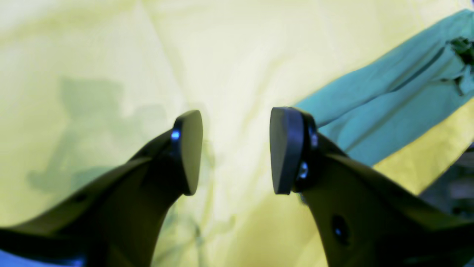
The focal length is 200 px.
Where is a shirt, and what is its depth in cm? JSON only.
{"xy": [389, 100], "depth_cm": 31.1}
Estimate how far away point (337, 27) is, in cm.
29.4
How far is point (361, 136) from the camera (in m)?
0.292
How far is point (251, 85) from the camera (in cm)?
24.4
